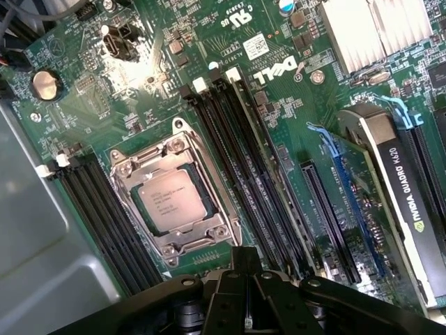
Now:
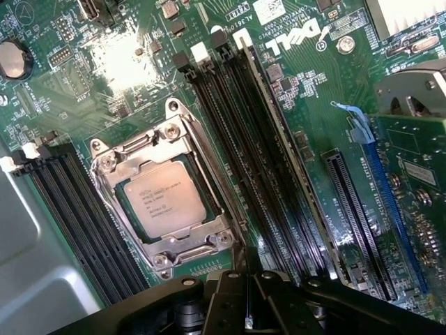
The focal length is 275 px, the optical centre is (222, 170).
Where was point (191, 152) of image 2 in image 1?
[194, 162]
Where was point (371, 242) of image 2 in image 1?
[339, 235]
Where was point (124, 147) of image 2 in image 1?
[138, 157]
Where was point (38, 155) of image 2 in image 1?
[68, 164]
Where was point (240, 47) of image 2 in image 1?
[231, 82]
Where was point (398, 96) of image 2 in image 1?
[348, 126]
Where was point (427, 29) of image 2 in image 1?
[381, 66]
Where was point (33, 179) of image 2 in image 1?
[62, 183]
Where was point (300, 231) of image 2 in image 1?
[283, 226]
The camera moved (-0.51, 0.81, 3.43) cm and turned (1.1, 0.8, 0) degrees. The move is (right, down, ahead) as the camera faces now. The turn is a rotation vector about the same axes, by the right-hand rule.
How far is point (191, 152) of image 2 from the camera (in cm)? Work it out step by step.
Same point in image 1: (194, 162)
Lens distortion: small
Corrected for the turn = (194, 162) rotated by (-1.1, -0.8, 0) degrees = (190, 167)
Shift in y = 167 - 152 = 15 px
Pixels from centre = 167 - 170 = -3 px
Depth = (focal length × move down - pixels from centre × move ahead) / shift = (275 × 0.81 - (-3) × 3.43) / 15 = (222.75 - (-10.29)) / 15 = 233.04 / 15 = 15.5 cm
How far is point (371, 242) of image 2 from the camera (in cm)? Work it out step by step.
Same point in image 1: (339, 235)
Lens distortion: small
Corrected for the turn = (339, 235) rotated by (-1.1, -0.8, 0) degrees = (335, 240)
Shift in x = 335 - 371 = -36 px
Pixels from centre = 335 - 222 = 113 px
Depth = (focal length × move right - pixels from centre × move ahead) / shift = (275 × (-0.51) - 113 × 3.43) / (-36) = (-140.25 - 387.59) / (-36) = -527.84 / (-36) = 14.7 cm
